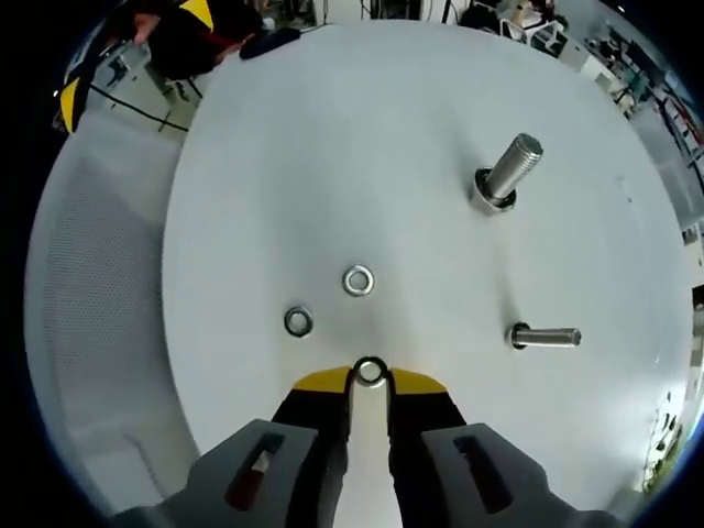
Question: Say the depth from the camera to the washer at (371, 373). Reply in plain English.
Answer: Judging by eye, the washer at (371, 373) is 12.6 cm from the camera.

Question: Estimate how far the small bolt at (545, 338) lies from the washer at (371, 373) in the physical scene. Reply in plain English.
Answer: The Euclidean distance from the washer at (371, 373) to the small bolt at (545, 338) measures 10.3 cm.

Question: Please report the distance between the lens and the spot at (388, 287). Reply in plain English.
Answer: The spot at (388, 287) lies at roughly 14.1 cm from the camera.

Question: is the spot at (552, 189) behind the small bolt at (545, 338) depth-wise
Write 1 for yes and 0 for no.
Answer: 1

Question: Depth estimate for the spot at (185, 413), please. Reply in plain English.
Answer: The spot at (185, 413) is at a depth of 12.4 cm.

